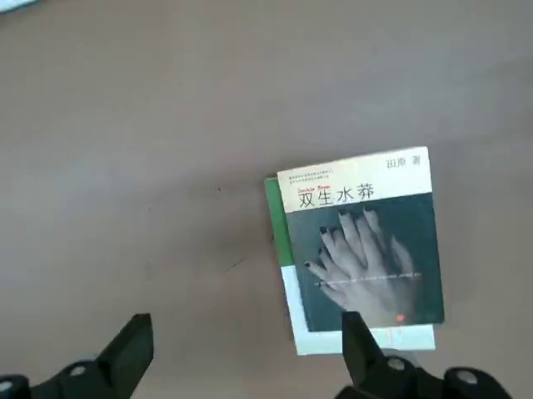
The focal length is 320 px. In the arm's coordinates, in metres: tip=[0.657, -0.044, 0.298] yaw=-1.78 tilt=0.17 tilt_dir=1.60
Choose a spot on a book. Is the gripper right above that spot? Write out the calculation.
Book: at (378, 191)
Going straight down, the gripper lands at: (293, 216)
Offset right in the image ≈ 0.096 m
Offset up in the image ≈ 0.031 m
Image right, in the arm's axes = (cos(yaw), sin(yaw)) = (cos(-1.78), sin(-1.78)) = (-0.208, -0.978)
Image up, in the arm's axes = (-sin(yaw), cos(yaw)) = (0.978, -0.208)
Move = offset right × image right + offset up × image up = 0.096 × (-0.208, -0.978) + 0.031 × (0.978, -0.208) = (0.010, -0.100) m
New position = tip + move = (0.657, -0.044) + (0.010, -0.100) = (0.667, -0.144) m
Length of the move = √(0.010² + (-0.100)²) = 0.100 m
Lined up (within 0.02 m)? 0.100 ≥ 0.02, so no
